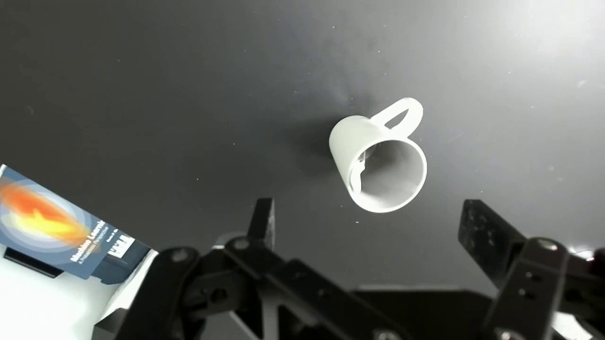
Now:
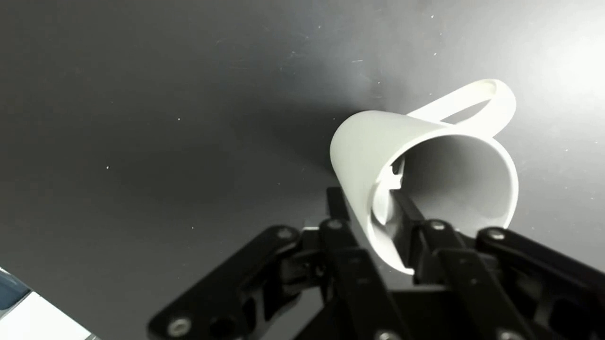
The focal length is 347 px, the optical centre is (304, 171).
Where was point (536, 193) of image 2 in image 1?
[473, 148]
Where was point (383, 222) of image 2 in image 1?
[354, 189]
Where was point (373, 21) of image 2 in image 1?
[341, 63]
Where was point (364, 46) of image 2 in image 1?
[339, 79]
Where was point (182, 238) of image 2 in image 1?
[247, 212]
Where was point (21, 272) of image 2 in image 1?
[159, 246]
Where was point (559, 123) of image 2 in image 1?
[480, 100]
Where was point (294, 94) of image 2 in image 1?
[300, 116]
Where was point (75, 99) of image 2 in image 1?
[175, 143]
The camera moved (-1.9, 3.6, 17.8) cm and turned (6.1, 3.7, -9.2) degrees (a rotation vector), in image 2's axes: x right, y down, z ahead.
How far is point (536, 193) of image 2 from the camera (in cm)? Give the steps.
Same point in image 1: (473, 148)
Lens distortion: small
With the camera's turn undone = (473, 148) rotated by (-6.1, -3.7, 9.2) degrees = (445, 210)
Disparity in x = 445 - 536 = -91 px
Pixels from centre = 445 - 304 = 141 px
Depth = (focal length × move right - pixels from centre × move ahead) / disparity = (347 × (-1.9) - 141 × 17.8) / (-91) = (-659.3 - 2509.8) / (-91) = -3169.1 / (-91) = 34.8 cm
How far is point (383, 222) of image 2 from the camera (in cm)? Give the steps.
Same point in image 1: (354, 189)
Lens distortion: small
With the camera's turn undone = (354, 189) rotated by (-6.1, -3.7, 9.2) degrees = (325, 232)
Disparity in x = 325 - 383 = -58 px
Pixels from centre = 325 - 304 = 21 px
Depth = (focal length × move right - pixels from centre × move ahead) / disparity = (347 × (-1.9) - 21 × 17.8) / (-58) = (-659.3 - 373.8) / (-58) = -1033.1 / (-58) = 17.8 cm
